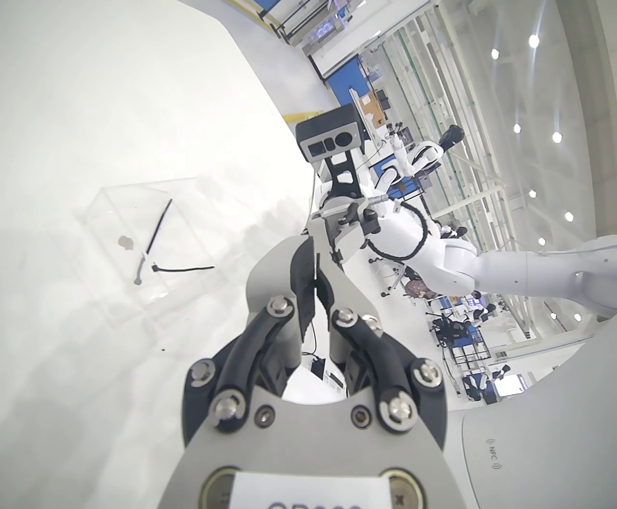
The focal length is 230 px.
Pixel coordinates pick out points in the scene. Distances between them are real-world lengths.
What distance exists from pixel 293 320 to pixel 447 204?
6.853 meters

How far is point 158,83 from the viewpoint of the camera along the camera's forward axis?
11.52 inches

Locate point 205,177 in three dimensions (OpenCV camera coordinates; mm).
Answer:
(-147, -105, 306)

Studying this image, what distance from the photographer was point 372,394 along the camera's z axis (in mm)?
65

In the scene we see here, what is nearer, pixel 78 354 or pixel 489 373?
pixel 78 354

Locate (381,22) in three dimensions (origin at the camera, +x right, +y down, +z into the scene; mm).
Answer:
(1373, -4834, 4485)

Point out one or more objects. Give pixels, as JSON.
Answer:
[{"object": "clear tray", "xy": [94, 207]}]

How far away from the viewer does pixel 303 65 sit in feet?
14.663

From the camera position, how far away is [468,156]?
5.285 m

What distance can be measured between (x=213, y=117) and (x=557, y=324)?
22.832 ft

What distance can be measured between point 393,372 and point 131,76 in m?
0.397

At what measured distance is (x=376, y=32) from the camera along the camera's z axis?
180.49 inches

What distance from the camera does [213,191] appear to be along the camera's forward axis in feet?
1.010

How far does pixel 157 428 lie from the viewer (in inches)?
6.49

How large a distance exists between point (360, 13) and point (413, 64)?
5.144 feet

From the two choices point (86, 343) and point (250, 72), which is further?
point (250, 72)

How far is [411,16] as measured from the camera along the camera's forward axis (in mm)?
4298

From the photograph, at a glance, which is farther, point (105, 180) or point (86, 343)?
point (105, 180)
